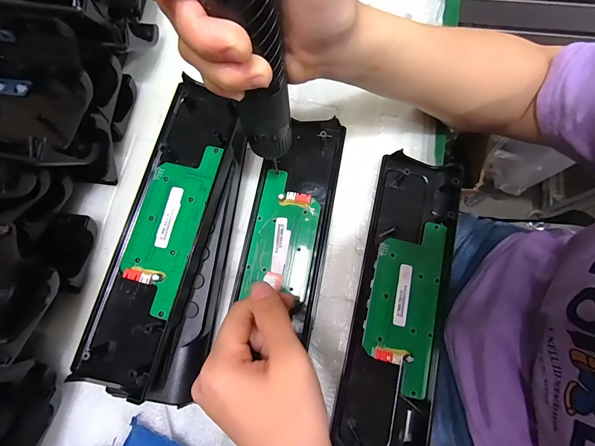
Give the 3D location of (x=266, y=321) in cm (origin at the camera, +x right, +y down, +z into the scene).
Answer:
(-1.9, 6.0, 18.7)

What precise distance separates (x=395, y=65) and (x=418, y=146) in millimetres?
108

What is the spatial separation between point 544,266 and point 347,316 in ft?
0.801

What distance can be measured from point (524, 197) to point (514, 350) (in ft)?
3.068

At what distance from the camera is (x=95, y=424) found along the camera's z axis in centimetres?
25.1

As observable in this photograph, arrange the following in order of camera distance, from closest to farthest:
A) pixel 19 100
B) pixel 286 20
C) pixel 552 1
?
pixel 286 20, pixel 19 100, pixel 552 1

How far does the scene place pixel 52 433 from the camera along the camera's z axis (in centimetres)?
25.3

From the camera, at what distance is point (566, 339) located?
234 millimetres

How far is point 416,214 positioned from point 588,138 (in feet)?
0.441

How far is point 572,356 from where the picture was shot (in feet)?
0.757

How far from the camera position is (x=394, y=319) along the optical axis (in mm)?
246

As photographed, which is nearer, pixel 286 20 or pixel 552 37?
pixel 286 20

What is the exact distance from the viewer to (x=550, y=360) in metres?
0.245

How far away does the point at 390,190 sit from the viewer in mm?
281

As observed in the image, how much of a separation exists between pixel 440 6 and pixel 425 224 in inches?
9.61

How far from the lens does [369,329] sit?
244mm

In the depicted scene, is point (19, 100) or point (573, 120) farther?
point (19, 100)

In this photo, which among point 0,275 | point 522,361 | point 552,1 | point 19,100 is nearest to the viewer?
point 0,275

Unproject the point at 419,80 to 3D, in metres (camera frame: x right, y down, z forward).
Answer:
(0.090, -0.105, 0.226)

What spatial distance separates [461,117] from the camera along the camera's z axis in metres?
0.264

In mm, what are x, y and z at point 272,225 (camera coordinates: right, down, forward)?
(-22, 2, 272)

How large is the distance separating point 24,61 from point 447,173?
393 millimetres

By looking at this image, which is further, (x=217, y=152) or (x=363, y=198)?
(x=363, y=198)
